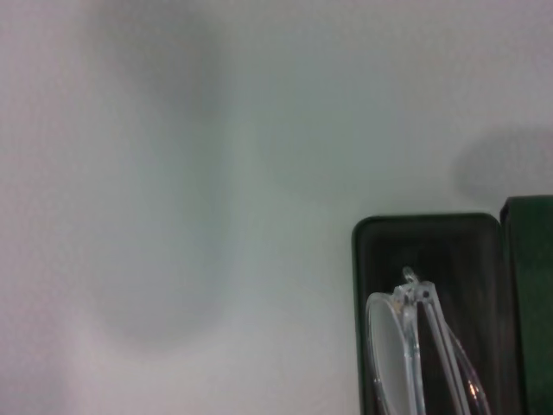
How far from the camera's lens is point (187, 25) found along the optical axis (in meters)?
0.266

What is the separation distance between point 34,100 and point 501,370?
25.3 centimetres

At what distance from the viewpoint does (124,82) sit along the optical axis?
0.868 feet

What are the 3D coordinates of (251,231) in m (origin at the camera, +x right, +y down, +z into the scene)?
(-0.015, 0.011, 0.252)

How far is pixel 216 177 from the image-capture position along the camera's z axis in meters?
0.256

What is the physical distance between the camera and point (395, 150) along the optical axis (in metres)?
0.251

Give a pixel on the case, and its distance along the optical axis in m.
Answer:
(428, 226), 0.233 m

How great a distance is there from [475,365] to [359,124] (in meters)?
0.120

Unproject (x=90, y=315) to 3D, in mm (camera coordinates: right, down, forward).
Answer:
(-92, 51, 251)

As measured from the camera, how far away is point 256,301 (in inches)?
9.78

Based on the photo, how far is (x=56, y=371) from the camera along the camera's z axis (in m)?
0.249

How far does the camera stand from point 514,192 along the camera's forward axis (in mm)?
246

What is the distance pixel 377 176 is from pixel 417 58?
6.1 cm

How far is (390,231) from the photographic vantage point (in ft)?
0.766

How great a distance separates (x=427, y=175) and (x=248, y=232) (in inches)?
3.53
